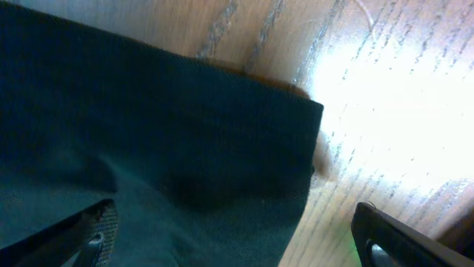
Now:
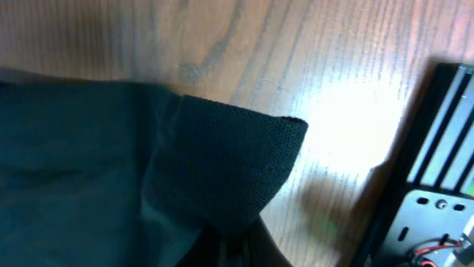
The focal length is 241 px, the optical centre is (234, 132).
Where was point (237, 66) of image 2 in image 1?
out of view
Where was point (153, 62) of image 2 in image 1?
out of view
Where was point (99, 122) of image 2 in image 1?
out of view
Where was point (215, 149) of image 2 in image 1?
moved
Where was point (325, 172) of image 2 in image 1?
[391, 192]
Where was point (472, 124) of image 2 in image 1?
out of view
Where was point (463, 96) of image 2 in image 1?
out of view
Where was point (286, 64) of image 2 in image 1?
out of view
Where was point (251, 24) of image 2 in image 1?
out of view
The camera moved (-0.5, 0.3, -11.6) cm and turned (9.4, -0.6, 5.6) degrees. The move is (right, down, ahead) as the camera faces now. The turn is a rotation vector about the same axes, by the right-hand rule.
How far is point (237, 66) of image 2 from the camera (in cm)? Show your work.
In image 1: out of view, so can't triangulate
Estimated depth ~ 19.1 cm
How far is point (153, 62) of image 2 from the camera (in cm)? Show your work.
In image 1: out of view, so can't triangulate
Estimated depth ~ 18.7 cm
